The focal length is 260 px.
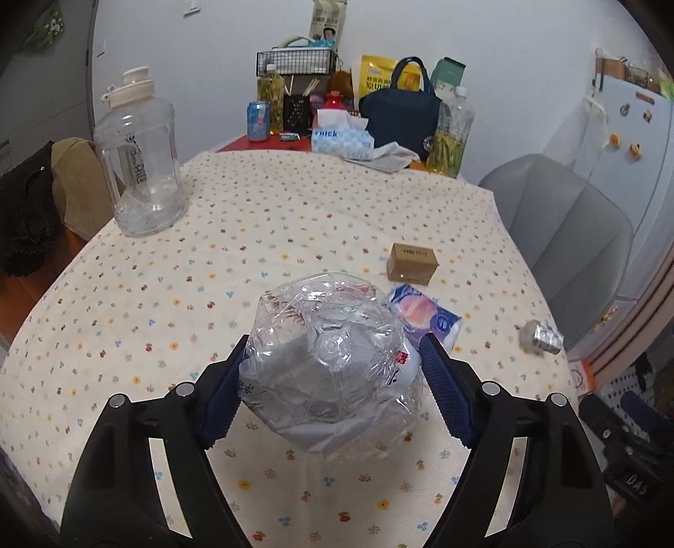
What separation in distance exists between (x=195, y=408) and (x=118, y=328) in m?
0.20

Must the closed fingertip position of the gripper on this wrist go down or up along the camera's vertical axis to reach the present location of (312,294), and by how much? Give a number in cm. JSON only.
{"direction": "up", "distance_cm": 2.4}

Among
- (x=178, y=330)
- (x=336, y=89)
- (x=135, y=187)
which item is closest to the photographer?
(x=178, y=330)

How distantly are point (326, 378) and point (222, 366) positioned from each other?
0.129ft

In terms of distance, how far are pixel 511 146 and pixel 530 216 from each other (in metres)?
0.53

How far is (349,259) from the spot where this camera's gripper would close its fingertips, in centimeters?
16.2

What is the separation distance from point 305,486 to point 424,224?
0.35 m

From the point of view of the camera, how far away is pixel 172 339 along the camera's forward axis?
184mm

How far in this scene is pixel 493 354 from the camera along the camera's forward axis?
8.10 inches

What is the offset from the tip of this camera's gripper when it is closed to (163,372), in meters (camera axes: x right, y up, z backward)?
(-0.137, -0.047, -0.030)

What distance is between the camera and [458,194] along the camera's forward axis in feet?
1.55

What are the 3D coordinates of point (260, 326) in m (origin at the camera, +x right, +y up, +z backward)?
(-0.031, -0.023, -0.102)

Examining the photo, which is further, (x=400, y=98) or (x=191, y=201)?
(x=400, y=98)

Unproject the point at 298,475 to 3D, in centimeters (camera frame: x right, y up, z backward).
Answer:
(-2.4, -13.0, -12.5)

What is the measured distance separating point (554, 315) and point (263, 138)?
2.850ft

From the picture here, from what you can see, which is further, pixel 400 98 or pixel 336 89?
pixel 336 89

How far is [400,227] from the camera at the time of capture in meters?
0.35

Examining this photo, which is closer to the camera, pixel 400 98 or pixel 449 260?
pixel 449 260

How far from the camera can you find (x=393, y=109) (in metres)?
0.55

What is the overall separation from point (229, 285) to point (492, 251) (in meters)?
0.35

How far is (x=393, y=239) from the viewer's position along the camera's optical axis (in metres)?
0.32

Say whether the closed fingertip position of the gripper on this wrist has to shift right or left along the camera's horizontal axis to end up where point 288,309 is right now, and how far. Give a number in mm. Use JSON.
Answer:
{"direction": "left", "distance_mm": 20}

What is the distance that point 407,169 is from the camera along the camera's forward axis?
521 mm

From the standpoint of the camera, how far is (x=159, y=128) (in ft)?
0.74

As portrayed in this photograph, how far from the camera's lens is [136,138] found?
206 mm

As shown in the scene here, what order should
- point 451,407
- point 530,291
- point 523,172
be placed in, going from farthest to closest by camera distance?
point 523,172 > point 530,291 > point 451,407

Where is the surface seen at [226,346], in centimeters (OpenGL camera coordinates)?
(-8.9, -6.2, -18.9)
